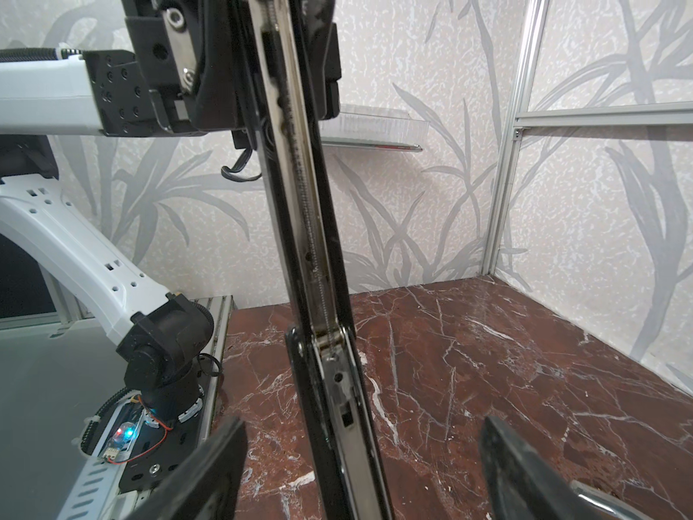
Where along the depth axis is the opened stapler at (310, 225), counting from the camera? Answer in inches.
It's roughly 4.6 in from the lens.

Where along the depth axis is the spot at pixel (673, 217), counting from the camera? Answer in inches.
It's roughly 18.4 in from the lens.

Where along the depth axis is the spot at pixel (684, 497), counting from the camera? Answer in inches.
It's roughly 12.1 in from the lens.

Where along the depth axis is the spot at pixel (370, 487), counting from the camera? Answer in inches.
It's roughly 5.2 in from the lens.

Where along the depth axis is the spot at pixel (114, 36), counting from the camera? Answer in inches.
It's roughly 20.5 in from the lens.

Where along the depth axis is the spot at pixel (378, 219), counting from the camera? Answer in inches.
It's roughly 29.6 in from the lens.

